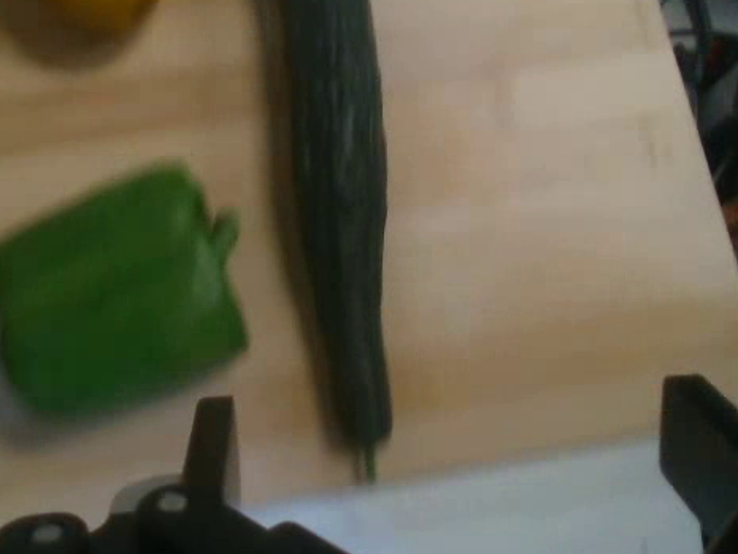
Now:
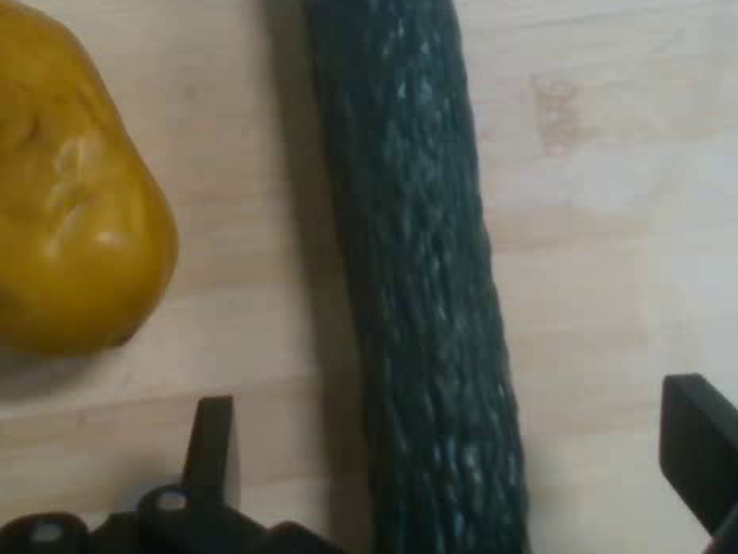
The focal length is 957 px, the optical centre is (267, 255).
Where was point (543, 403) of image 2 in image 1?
[405, 70]
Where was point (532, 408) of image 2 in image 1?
[398, 73]
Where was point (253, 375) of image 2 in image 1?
[220, 56]
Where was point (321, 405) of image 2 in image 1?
[264, 73]
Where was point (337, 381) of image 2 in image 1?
[274, 59]
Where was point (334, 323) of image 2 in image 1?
[271, 24]
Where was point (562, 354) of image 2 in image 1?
[418, 41]
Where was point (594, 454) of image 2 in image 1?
[437, 99]
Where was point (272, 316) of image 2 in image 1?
[231, 21]
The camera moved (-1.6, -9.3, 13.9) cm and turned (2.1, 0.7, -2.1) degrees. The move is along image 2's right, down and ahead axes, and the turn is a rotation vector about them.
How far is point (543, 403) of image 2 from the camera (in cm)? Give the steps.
In image 1: (405, 70)
Lens distortion: small
With the camera's turn undone = (405, 70) rotated by (-2.1, -0.7, 2.1) degrees = (398, 111)
Parallax in y = 111 - 403 = -292 px
Pixels from centre = 111 - 255 = -144 px
Depth = (focal length * move down - pixels from centre * move ahead) / parallax = (957 * (-9.3) - (-144) * 13.9) / (-292) = (-8900.1 - (-2001.6)) / (-292) = -6898.5 / (-292) = 23.6 cm
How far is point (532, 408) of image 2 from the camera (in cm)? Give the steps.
In image 1: (398, 73)
Lens distortion: small
With the camera's turn undone = (398, 73) rotated by (-2.1, -0.7, 2.1) degrees = (391, 114)
Parallax in y = 114 - 408 = -294 px
Pixels from centre = 114 - 255 = -141 px
Depth = (focal length * move down - pixels from centre * move ahead) / parallax = (957 * (-9.3) - (-141) * 13.9) / (-294) = (-8900.1 - (-1959.9)) / (-294) = -6940.2 / (-294) = 23.6 cm
